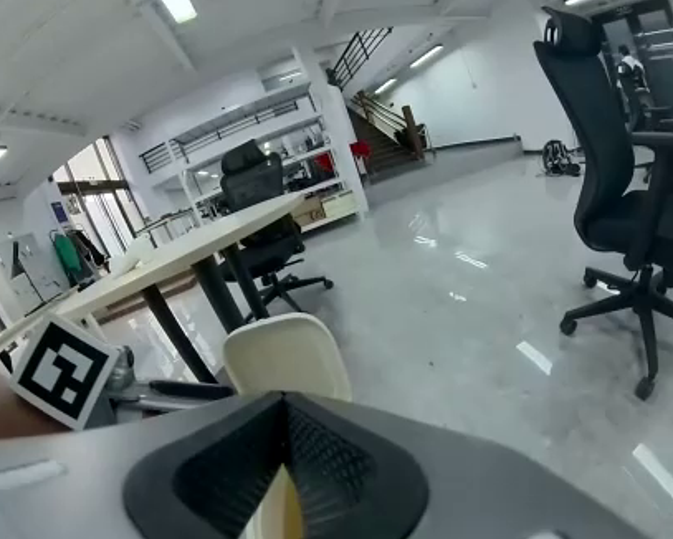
Estimate how far from the lens the surface at (103,113) is.
a. 5 ft
b. 7 ft
c. 4 ft
b. 7 ft

Find the distance between the raised lid @ (290,348) and the surface at (422,316).
a. 3 ft
b. 2 ft
a. 3 ft

Find out if the raised lid @ (290,348) is farther than 0.9 ft from the camera
a. No
b. Yes
b. Yes

